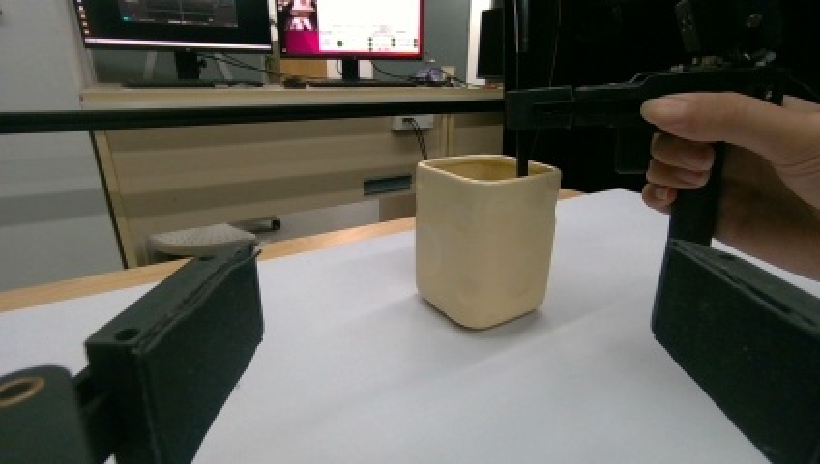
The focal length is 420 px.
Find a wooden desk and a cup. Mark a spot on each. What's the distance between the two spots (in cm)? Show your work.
Wooden desk: at (291, 145), depth ≈ 140.7 cm
Cup: at (490, 240), depth ≈ 26.7 cm
Offset in the image plane ≈ 54.0 cm
Depth offset = 140.7 - 26.7 = 114.0 cm
Straight-line distance = √(offset in the image plane² + depth offset²) = √(54.0² + 114.0²) = 126.1 cm
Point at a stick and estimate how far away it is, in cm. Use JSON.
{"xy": [521, 165], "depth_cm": 29.0}
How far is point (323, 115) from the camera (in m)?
1.098
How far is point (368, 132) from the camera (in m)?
1.526
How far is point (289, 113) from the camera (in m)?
1.052
